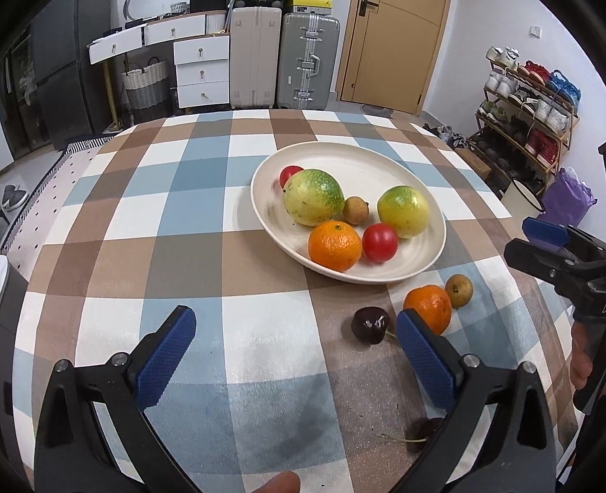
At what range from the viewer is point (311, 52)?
124.5 cm

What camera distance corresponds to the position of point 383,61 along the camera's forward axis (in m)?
2.04

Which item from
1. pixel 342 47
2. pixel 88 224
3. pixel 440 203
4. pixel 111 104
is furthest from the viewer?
pixel 342 47

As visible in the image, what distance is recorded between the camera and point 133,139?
0.35m

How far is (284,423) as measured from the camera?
0.451 feet

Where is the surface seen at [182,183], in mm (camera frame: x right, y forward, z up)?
(-157, 279, 81)

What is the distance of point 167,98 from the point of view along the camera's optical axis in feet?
4.88

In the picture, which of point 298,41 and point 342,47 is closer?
point 298,41

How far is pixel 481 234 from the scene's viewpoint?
0.29m

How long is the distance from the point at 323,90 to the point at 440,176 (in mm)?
1529

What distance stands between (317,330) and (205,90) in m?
1.89

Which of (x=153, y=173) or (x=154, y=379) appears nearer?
(x=154, y=379)

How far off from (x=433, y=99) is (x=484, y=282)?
3.28 meters

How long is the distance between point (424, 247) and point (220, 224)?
224 millimetres

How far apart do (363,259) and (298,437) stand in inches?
6.66

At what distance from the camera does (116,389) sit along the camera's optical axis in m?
0.05

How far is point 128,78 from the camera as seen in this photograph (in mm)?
1162

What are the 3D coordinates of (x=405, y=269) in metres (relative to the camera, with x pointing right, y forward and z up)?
(0.103, 0.226, -0.023)

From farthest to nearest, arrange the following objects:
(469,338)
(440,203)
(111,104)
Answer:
(111,104) > (440,203) > (469,338)

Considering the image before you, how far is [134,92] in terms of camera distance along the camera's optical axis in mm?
1269

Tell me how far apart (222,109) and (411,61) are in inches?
89.99

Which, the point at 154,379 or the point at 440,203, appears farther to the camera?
the point at 440,203

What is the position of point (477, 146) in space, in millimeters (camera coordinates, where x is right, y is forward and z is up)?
(1409, 1423, 779)
